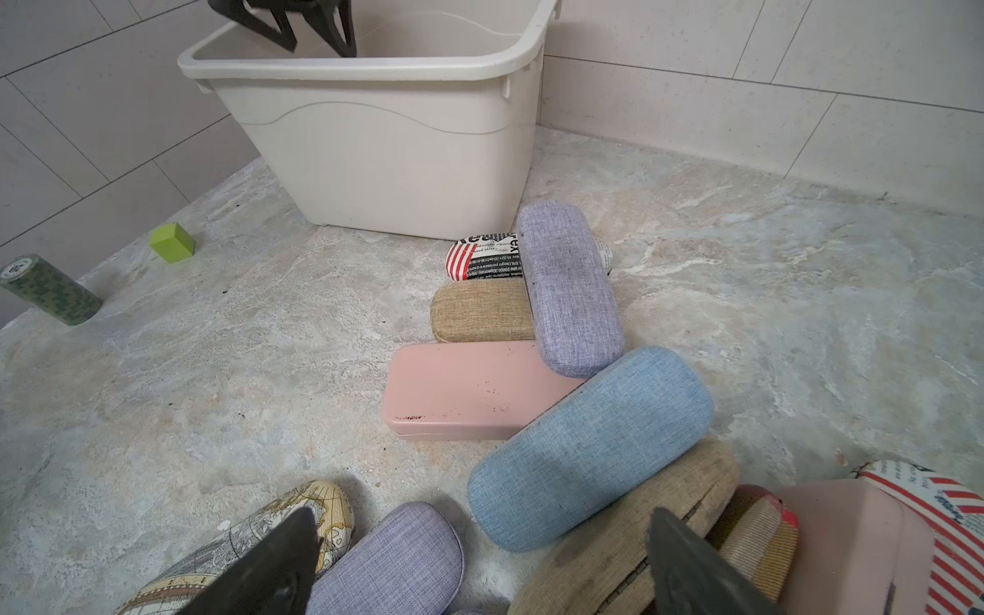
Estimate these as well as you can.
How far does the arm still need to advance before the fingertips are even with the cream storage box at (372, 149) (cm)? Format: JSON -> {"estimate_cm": 28.6}
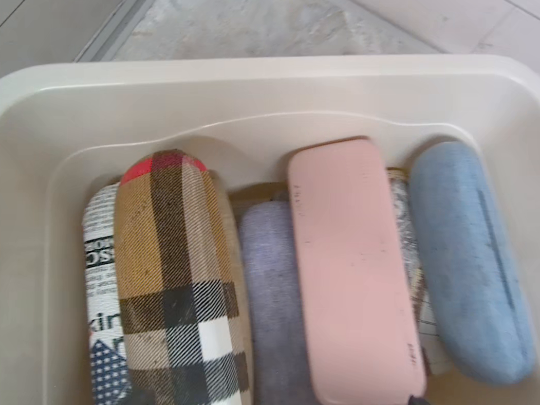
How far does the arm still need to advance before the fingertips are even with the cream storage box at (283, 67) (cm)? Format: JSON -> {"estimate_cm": 14.4}
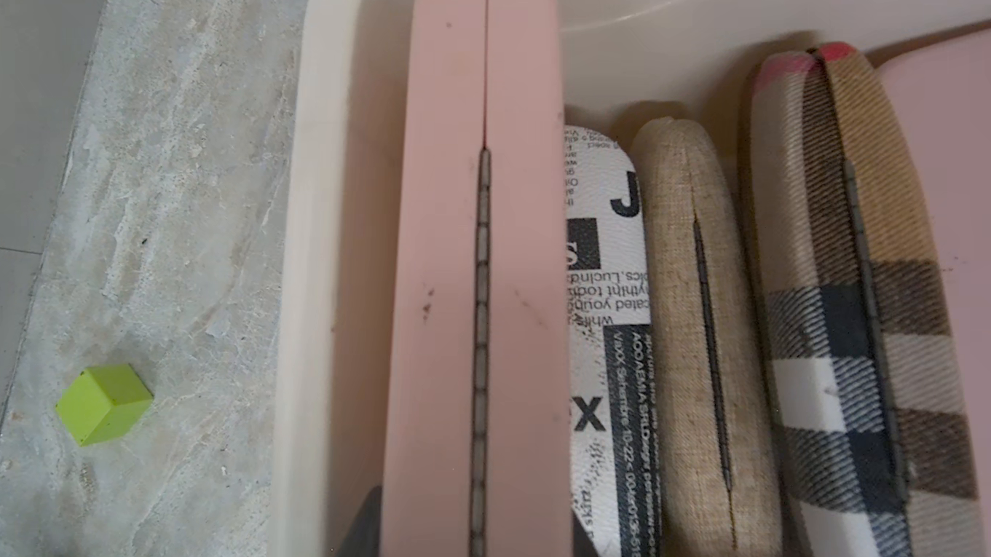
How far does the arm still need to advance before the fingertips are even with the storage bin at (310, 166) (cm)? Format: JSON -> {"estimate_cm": 3.6}
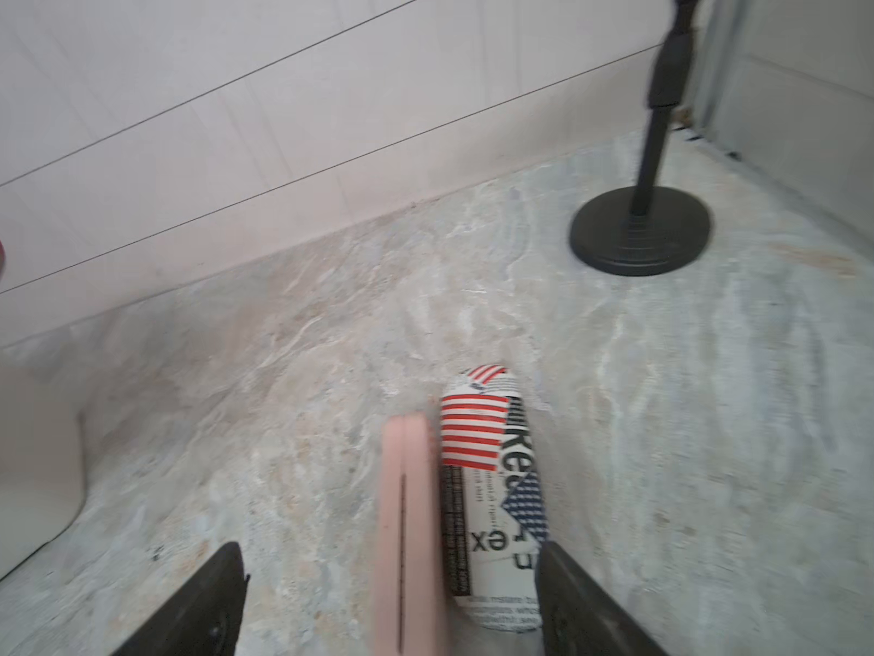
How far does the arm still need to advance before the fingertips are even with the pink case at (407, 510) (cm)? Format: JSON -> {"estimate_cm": 7.9}
